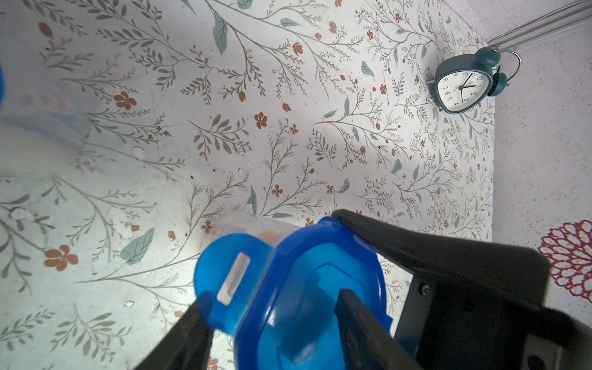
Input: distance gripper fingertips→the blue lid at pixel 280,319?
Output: 8 mm
